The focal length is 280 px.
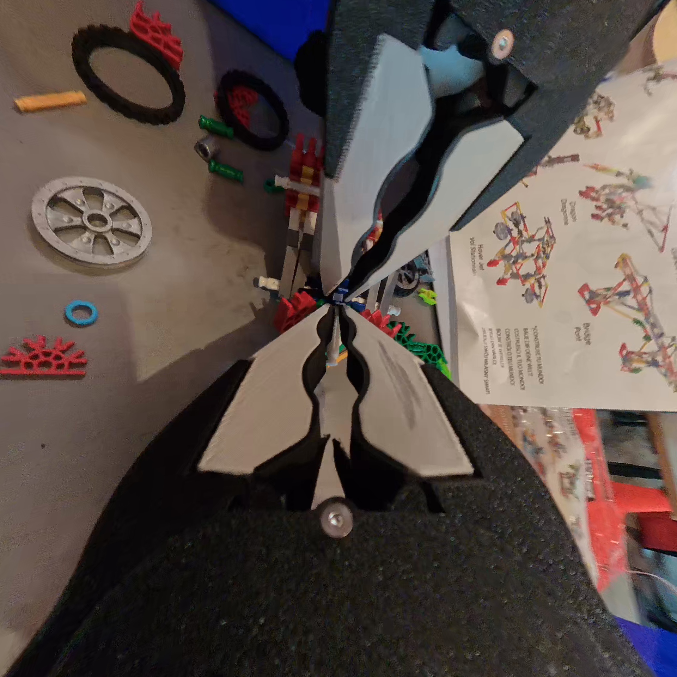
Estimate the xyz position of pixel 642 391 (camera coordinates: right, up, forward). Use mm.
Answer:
(121, -21, 113)

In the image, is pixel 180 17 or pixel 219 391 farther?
pixel 180 17

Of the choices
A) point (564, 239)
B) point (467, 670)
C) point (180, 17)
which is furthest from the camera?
point (180, 17)

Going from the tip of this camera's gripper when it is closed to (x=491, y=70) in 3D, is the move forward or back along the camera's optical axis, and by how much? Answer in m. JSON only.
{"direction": "back", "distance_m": 0.055}

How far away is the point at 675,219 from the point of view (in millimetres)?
125

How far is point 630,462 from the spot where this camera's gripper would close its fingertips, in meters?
4.16

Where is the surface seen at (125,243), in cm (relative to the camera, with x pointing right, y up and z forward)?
(-9.4, 4.2, 12.5)

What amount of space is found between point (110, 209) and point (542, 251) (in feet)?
0.64

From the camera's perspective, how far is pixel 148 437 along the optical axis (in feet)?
0.40

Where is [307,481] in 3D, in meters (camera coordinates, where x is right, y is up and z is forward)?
(-0.017, -0.078, 0.154)

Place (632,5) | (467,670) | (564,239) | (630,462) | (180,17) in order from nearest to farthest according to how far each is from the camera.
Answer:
(467,670) < (632,5) < (564,239) < (180,17) < (630,462)

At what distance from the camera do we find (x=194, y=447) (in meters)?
0.07

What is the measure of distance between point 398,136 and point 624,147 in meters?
0.12

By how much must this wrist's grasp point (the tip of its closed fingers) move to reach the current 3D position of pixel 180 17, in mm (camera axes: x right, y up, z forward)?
(-93, 172, 12)

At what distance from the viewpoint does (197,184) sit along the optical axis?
153mm

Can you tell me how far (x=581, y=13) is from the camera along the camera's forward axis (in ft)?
0.26

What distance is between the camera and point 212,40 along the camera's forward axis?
6.88 inches

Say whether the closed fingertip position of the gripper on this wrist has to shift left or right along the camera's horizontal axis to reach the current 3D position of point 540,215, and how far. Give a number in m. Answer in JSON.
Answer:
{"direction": "right", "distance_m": 0.094}

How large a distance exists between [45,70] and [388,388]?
0.648 feet

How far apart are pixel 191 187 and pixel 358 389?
139 millimetres

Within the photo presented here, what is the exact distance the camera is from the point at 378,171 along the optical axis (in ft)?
0.35

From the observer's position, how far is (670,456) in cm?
111.5

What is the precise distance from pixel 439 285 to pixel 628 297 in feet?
0.48

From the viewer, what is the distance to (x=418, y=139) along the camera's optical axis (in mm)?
100

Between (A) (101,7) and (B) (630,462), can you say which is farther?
(B) (630,462)

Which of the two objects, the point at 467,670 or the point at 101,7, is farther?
the point at 101,7
